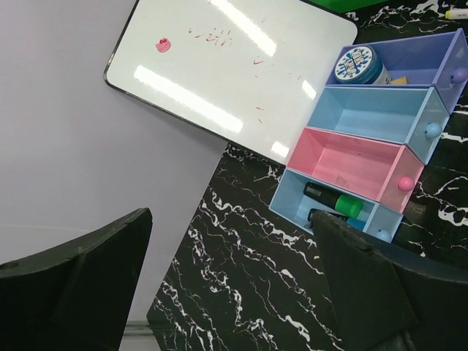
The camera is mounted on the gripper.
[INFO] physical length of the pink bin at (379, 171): 181mm.
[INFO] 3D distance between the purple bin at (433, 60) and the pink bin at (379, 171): 170mm.
